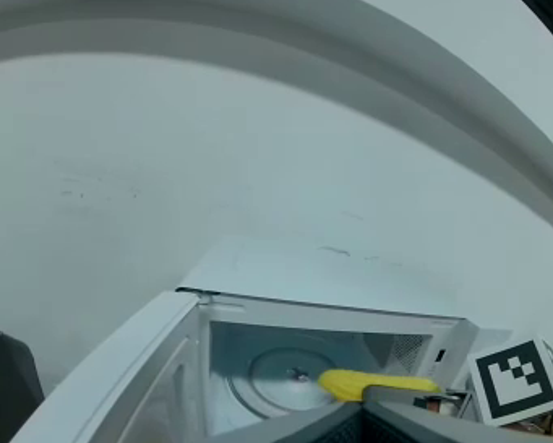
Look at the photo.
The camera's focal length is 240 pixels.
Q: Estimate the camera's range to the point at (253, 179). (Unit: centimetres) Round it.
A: 59 centimeters
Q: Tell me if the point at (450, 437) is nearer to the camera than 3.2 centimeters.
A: no
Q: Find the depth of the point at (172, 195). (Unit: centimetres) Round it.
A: 59 centimeters
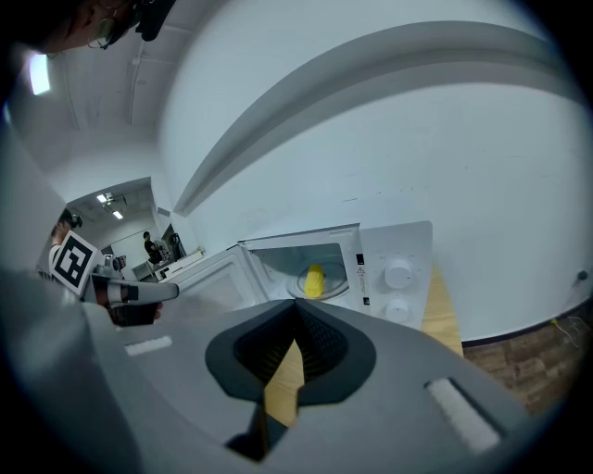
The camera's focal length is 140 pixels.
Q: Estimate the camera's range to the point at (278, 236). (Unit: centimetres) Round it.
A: 32 centimeters
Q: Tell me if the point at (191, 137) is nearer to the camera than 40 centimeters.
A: no
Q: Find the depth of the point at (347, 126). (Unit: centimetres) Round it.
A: 44 centimeters
